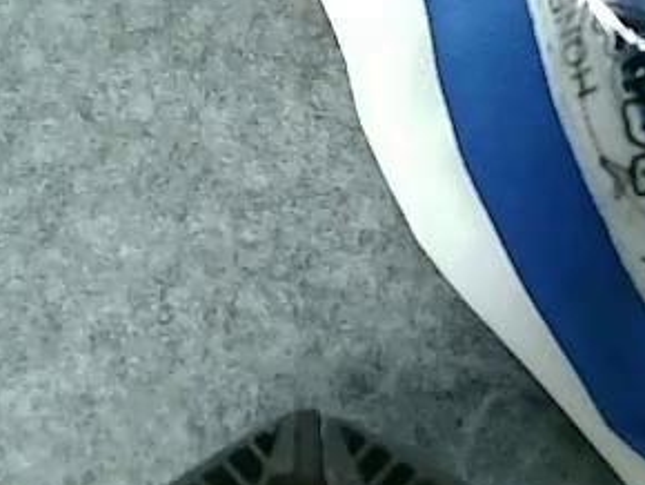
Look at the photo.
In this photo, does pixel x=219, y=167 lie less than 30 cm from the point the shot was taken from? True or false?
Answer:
true
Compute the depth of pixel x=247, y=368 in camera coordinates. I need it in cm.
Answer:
15.8 cm
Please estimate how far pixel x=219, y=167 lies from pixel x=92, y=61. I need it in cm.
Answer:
2.9 cm
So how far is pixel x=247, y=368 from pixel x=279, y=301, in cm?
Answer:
1.2 cm
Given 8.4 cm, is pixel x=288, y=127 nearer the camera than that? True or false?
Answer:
false
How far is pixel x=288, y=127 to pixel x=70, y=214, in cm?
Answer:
3.9 cm
